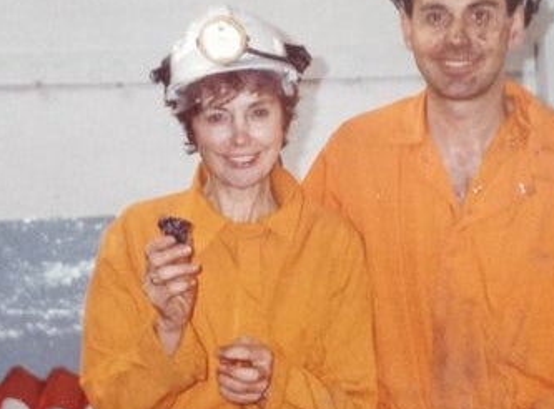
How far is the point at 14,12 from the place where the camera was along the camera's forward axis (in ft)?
17.6

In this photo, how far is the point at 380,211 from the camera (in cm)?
264

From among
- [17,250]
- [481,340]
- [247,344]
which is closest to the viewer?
[247,344]

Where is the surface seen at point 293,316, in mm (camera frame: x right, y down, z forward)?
(34, 228, 2368)

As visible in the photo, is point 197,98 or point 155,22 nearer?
point 197,98

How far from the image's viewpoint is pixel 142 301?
2.30m

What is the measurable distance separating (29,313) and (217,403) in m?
3.18

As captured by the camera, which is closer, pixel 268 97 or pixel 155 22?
pixel 268 97

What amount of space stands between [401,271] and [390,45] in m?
3.01

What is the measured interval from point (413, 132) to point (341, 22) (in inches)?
113

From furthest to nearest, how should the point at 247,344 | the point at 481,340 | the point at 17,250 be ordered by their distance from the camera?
the point at 17,250 → the point at 481,340 → the point at 247,344

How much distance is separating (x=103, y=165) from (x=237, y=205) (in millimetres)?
3019

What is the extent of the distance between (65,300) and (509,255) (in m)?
3.21

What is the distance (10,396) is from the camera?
4.72m

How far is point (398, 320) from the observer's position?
259 cm

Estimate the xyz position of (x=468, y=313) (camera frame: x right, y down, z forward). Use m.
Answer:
(0.42, 0.24, 2.54)

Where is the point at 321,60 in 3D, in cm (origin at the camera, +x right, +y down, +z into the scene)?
(21, -66, 541)

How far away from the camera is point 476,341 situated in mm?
2543

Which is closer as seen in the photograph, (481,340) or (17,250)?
(481,340)

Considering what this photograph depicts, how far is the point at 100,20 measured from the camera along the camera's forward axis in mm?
5387

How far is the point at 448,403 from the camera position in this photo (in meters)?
2.56

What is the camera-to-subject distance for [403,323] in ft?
8.50

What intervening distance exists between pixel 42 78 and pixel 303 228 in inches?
125
